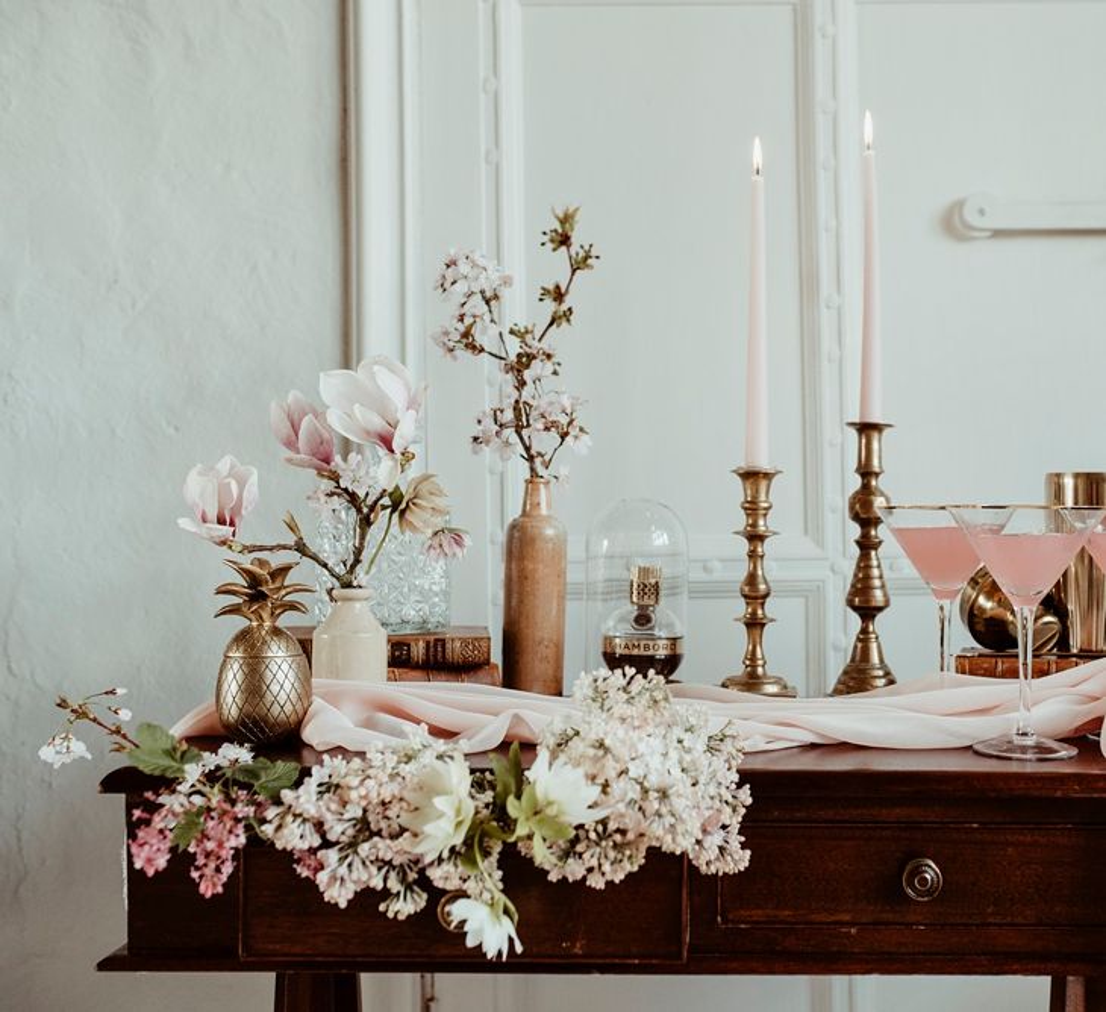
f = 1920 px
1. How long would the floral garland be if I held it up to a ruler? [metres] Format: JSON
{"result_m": 0.43}
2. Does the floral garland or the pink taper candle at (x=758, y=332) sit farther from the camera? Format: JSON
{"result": "pink taper candle"}
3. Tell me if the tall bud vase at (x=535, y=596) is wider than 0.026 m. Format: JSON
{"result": true}
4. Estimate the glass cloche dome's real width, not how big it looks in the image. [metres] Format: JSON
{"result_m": 0.08}
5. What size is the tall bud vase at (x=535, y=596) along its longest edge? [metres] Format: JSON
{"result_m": 0.17}
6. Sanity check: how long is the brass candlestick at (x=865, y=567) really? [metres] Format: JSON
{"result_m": 0.22}
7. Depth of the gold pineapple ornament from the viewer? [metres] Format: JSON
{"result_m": 1.29}
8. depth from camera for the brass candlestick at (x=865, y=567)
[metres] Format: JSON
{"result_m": 1.57}
